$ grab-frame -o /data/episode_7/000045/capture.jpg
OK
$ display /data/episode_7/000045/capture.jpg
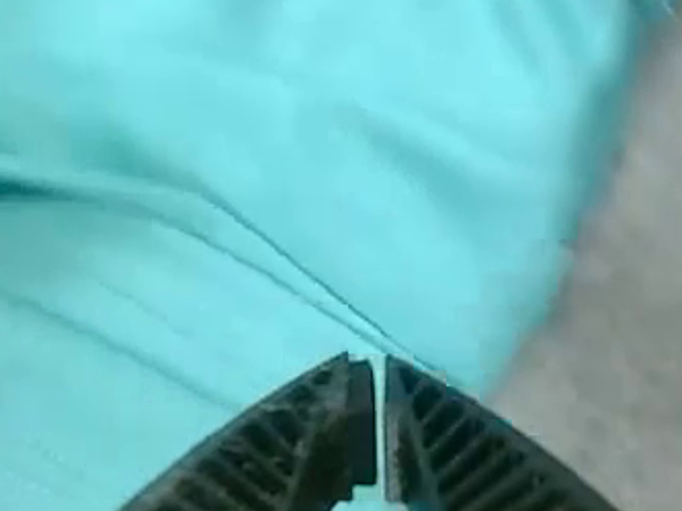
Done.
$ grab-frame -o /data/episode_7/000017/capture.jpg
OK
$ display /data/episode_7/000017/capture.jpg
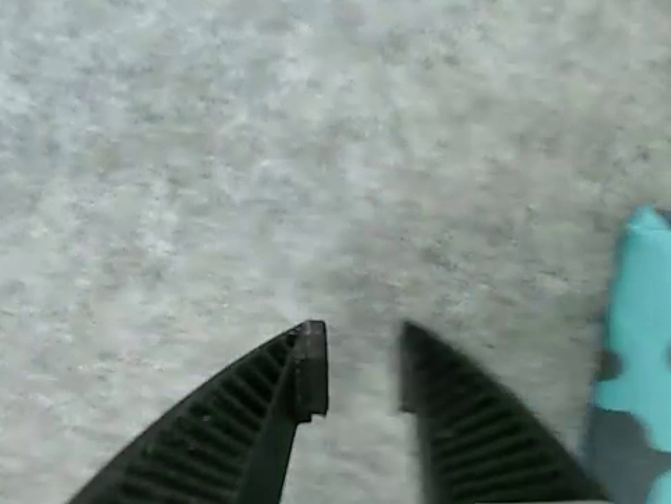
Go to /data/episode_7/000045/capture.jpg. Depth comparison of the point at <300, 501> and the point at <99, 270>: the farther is the point at <99, 270>.
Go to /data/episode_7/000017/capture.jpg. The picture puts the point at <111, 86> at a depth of 12.5 cm.
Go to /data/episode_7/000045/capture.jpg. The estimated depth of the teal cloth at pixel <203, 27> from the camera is 17.3 cm.
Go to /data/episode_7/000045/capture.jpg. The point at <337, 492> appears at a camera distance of 11.7 cm.
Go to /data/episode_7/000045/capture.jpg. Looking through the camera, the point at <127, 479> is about 18.5 cm away.
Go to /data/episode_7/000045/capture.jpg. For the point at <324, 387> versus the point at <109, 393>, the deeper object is the point at <109, 393>.
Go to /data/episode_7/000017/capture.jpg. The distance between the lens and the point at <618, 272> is 13.5 cm.
